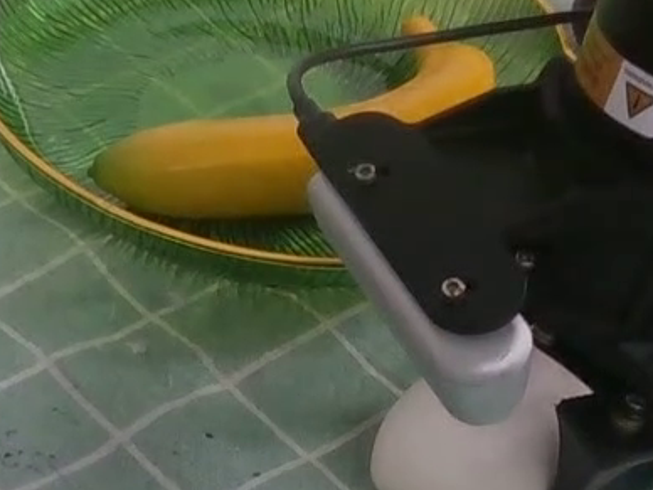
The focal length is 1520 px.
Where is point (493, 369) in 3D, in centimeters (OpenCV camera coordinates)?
(4.1, 3.1, 38.9)

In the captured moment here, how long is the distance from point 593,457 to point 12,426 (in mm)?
184

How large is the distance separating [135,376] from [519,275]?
174 mm

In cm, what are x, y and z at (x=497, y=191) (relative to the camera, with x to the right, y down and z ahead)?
(4.4, -1.4, 41.3)

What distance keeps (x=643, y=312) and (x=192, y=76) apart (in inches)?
11.82

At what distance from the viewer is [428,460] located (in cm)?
47.4

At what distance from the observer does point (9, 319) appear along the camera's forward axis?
53.3cm

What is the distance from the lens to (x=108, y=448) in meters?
0.493

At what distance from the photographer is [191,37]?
0.688 metres

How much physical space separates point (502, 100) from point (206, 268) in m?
0.149

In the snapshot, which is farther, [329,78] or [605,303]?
[329,78]

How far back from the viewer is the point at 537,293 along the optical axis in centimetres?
42.8

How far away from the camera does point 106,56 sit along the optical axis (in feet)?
2.168

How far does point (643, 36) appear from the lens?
1.300ft

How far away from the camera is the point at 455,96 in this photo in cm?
60.2

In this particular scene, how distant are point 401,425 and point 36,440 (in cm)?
11.8

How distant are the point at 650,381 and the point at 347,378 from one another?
139 mm

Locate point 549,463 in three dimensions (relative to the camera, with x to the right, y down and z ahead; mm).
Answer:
(65, 65, 464)

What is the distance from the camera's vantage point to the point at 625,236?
0.412 m
